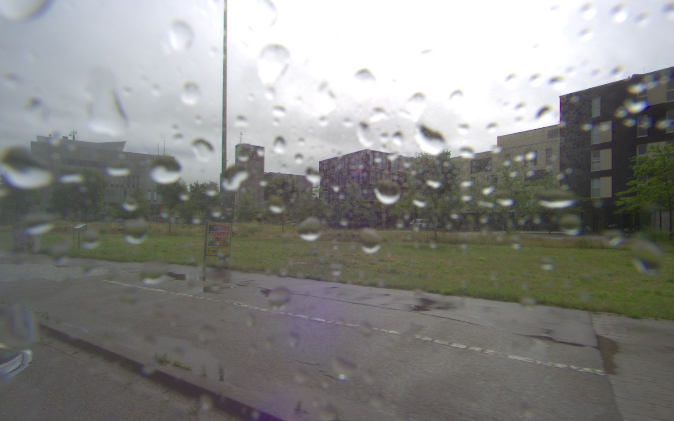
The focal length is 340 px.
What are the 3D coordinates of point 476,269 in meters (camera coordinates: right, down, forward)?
(3.89, 1.43, 9.67)

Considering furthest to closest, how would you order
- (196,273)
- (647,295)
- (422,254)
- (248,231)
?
(248,231) > (422,254) > (196,273) > (647,295)

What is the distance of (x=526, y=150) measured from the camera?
55.1 meters

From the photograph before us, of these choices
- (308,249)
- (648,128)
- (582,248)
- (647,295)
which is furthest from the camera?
(648,128)

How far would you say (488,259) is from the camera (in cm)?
1251

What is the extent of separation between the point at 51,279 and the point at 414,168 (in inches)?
730

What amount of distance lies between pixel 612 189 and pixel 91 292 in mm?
47428

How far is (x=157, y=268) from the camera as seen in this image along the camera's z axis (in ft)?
30.4

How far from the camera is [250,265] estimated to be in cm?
909

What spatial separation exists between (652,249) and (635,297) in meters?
13.5

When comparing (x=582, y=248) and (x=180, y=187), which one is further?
(x=180, y=187)

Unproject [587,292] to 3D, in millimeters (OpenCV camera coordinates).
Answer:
(5015, 1454, 6913)

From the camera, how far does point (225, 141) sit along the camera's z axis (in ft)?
31.4

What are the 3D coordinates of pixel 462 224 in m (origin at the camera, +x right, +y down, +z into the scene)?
(21.77, 1.30, 59.88)

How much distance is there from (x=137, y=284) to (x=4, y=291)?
2.28m

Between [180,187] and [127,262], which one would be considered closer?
[127,262]

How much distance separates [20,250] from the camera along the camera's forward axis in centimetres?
1362

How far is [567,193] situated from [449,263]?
35303mm

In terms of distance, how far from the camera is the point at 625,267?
1112cm

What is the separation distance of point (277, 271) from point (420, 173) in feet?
45.4

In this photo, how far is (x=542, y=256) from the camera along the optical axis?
13.3 metres

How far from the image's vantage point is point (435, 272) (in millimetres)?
8911

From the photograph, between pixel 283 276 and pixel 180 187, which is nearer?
pixel 283 276
